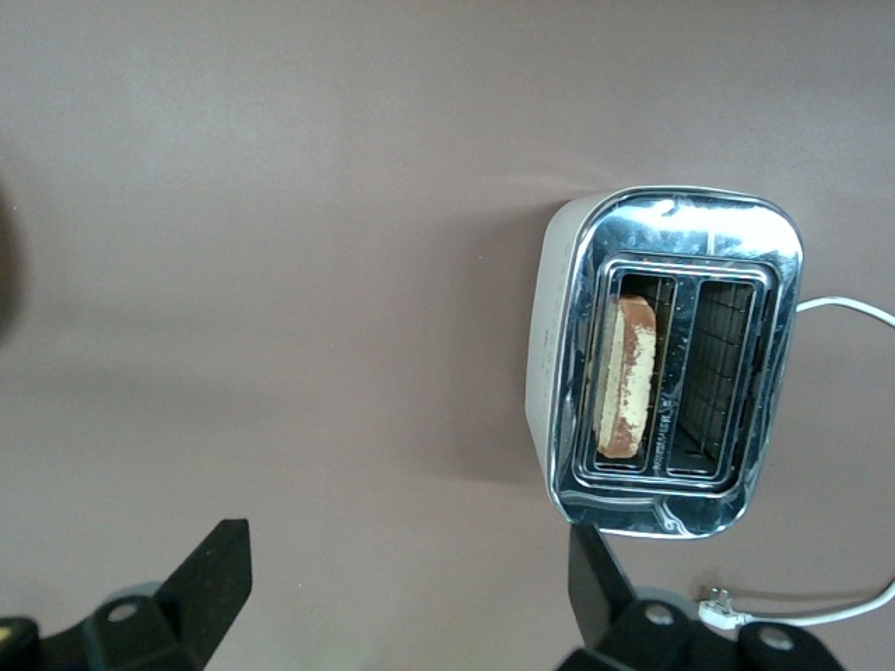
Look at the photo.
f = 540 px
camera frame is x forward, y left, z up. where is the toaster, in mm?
(345, -166, 53)
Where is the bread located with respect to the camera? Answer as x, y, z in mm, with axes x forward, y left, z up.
(324, -107, 1)
